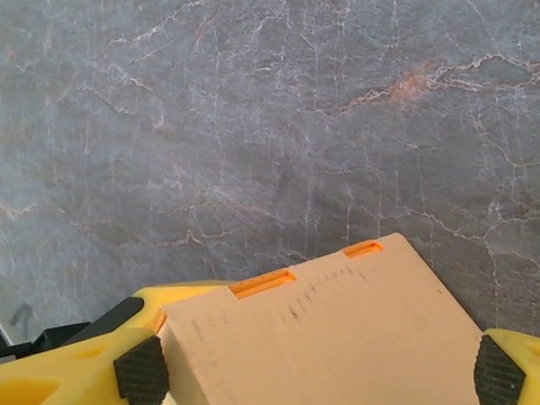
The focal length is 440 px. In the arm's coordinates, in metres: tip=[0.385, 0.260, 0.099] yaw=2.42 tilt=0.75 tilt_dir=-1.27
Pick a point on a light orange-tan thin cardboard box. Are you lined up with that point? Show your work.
Light orange-tan thin cardboard box: pixel (340, 353)
Going straight down, the gripper lands at: (457, 267)
Error right in the picture ≈ -0.008 m
Error up in the picture ≈ -0.011 m
Picture right, in the arm's axes = (cos(yaw), sin(yaw)) = (cos(2.42), sin(2.42)) = (-0.751, 0.661)
Picture up, in the arm's axes = (-sin(yaw), cos(yaw)) = (-0.661, -0.751)
Move = error right * picture right + error up * picture up = -0.008 * (-0.751, 0.661) + (-0.011) * (-0.661, -0.751) = (0.013, 0.003) m
Target = tip + move = (0.385, 0.260) + (0.013, 0.003) = (0.398, 0.263) m
Distance to move = sqrt(0.013^2 + 0.003^2) = 0.013 m
Lined up (within 0.02 m)? 0.013 < 0.02, so yes
